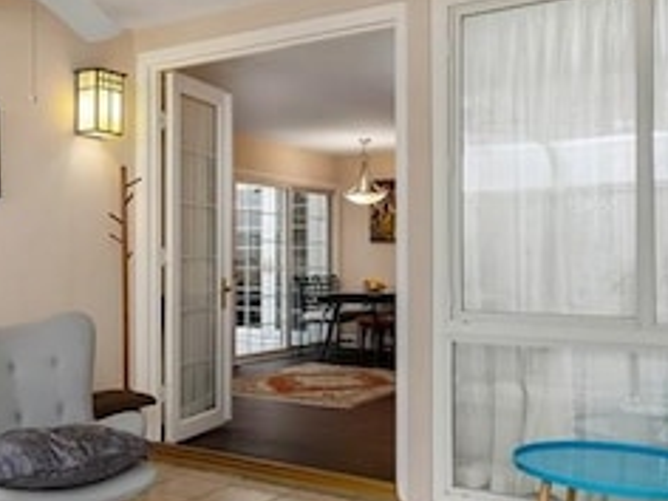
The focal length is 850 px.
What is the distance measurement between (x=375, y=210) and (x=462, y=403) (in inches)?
277

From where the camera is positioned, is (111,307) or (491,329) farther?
(111,307)

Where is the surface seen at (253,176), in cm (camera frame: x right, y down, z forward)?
(-92, -80, 920)

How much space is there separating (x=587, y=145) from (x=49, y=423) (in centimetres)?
251

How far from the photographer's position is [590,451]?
3512mm

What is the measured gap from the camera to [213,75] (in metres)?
5.92

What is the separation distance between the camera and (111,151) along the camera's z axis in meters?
4.79

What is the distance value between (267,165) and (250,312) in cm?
168

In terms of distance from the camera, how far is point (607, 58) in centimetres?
374

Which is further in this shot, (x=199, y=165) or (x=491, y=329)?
(x=199, y=165)

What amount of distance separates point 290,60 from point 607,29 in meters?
2.40

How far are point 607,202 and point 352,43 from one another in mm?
2123

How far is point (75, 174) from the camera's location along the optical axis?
452 cm

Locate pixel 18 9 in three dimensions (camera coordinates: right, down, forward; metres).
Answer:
(-1.63, -1.24, 4.13)

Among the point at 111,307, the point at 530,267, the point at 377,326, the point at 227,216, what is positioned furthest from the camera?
the point at 377,326

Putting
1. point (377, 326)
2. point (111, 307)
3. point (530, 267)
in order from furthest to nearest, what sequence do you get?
point (377, 326)
point (111, 307)
point (530, 267)

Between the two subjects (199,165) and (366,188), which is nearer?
(199,165)

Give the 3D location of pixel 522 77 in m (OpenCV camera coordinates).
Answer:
(0.77, -0.75, 3.91)

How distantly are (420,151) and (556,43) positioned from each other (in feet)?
2.32

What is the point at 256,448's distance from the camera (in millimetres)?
5086

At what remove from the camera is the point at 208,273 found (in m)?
5.52

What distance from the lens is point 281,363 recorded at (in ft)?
29.8

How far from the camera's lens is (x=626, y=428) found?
11.9 feet
